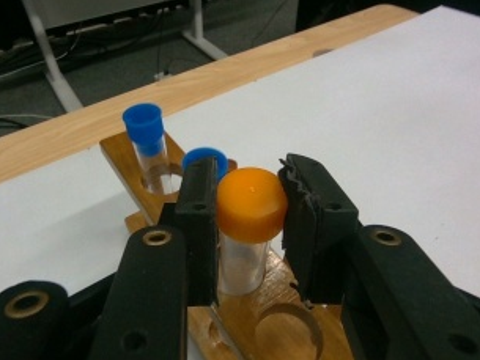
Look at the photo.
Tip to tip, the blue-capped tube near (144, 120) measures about 4.2 centimeters.
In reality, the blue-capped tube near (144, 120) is 1.3 centimeters wide.
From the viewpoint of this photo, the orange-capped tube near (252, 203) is 8.5 centimeters away.
